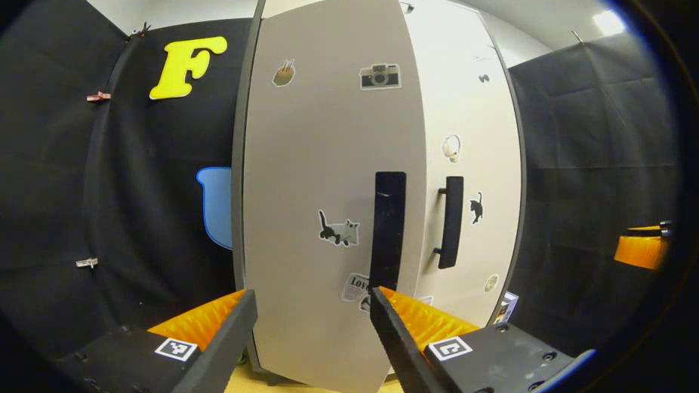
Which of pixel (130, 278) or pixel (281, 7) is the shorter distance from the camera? Pixel (281, 7), it seems.
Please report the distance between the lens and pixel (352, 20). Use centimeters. 25.1 cm or so.
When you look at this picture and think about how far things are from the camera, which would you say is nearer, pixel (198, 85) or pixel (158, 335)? pixel (158, 335)
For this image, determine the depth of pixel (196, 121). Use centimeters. Around 68.2 cm.
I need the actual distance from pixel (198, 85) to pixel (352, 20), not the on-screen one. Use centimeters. 72.4 cm
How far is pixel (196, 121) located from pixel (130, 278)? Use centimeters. The distance is about 74.4 cm.
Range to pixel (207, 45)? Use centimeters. Pixel (207, 45) sits about 66.0 cm away.
